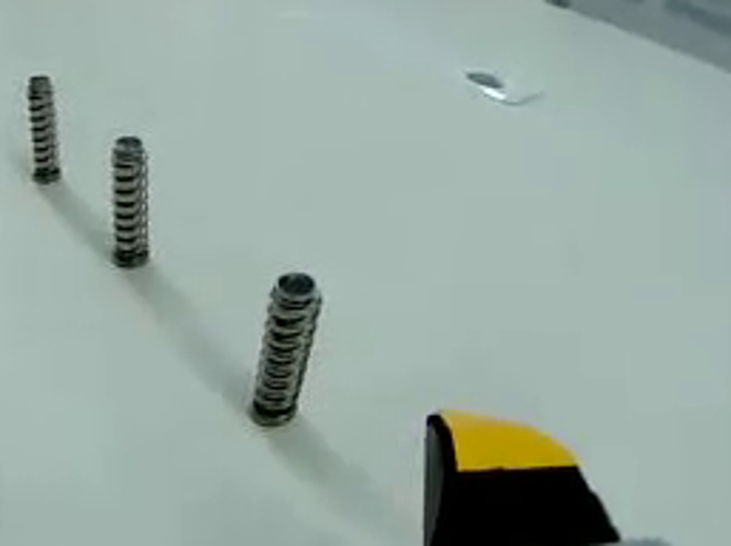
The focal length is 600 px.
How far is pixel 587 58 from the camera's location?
0.706 meters

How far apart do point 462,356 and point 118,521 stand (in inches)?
5.81

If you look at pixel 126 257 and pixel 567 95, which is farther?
pixel 567 95

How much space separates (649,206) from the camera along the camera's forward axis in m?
0.394

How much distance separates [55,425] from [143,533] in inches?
2.01

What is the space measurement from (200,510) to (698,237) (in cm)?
35.1

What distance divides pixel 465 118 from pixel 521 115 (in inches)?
2.54

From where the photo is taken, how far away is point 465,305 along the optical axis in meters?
0.277

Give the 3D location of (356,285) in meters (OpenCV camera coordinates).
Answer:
(-0.004, 0.006, 0.276)

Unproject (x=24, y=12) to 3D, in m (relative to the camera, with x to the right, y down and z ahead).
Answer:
(-0.372, -0.284, 0.539)

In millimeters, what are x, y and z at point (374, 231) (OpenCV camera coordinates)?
(4, -21, 312)

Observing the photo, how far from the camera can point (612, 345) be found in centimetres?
27.1

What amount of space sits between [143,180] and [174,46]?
32.3 cm

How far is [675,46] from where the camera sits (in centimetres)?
90.6

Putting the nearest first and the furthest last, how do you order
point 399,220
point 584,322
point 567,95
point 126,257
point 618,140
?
1. point 126,257
2. point 584,322
3. point 399,220
4. point 618,140
5. point 567,95

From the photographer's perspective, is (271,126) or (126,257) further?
(271,126)

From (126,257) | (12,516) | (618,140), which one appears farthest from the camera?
(618,140)

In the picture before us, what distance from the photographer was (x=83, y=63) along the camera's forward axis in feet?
1.427

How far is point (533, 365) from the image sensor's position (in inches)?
9.96

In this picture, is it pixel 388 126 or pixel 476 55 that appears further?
pixel 476 55

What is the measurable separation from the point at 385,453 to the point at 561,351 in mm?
103

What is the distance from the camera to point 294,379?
7.61 inches

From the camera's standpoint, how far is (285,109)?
16.56 inches
